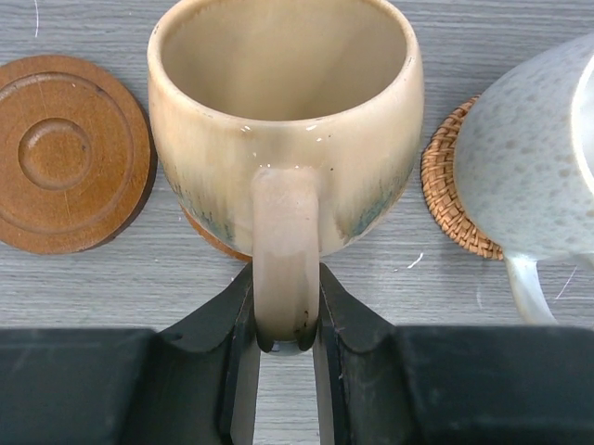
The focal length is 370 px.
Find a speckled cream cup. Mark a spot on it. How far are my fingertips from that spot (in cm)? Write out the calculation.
Where the fingertips would meet: pixel (286, 270), depth ≈ 14.9 cm
Speckled cream cup: pixel (529, 158), depth ≈ 13.2 cm
Forward = object depth - fingertip depth = 13.2 - 14.9 = -1.7 cm
Right of the fingertips ≈ 8.9 cm
Down from the fingertips ≈ -4.3 cm
Total distance = √(forward² + right² + down²) = √((-1.7)² + 8.9² + (-4.3)²) = 10.0 cm
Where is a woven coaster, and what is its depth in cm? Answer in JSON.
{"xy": [445, 199], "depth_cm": 20.7}
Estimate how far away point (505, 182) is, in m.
0.144
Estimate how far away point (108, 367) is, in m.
0.033
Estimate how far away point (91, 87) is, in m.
0.199
